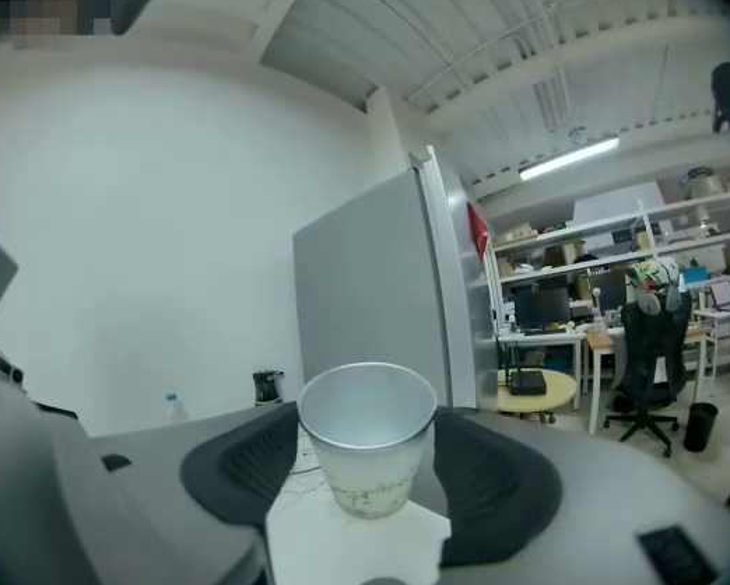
What's the depth of the spot at column 418, row 207 in this frame?
a) 44.8 centimetres b) 64.8 centimetres c) 21.5 centimetres d) 31.0 centimetres
a
closer one? the spot at column 284, row 273 / the spot at column 407, row 178
a) the spot at column 407, row 178 b) the spot at column 284, row 273
a
Estimate the camera's range to the spot at column 344, row 219.
a) 34.2 centimetres b) 101.5 centimetres c) 59.0 centimetres
c
Tell me how far into the scene the spot at column 284, row 282 sits, measured from the camera.
a) 82.2 centimetres b) 151.5 centimetres
a
More than 110 centimetres between the camera and the spot at column 200, row 409?
a) Yes b) No
b
distance camera the spot at column 527, row 182
a) 258.8 centimetres b) 125.9 centimetres
a
What's the spatial distance between the spot at column 344, row 219 and the spot at column 284, row 282?
a) 39.2 centimetres b) 141.3 centimetres c) 74.4 centimetres
a
Work out how far the spot at column 527, row 182 is from the spot at column 200, row 409.
a) 886.4 centimetres b) 424.1 centimetres
b
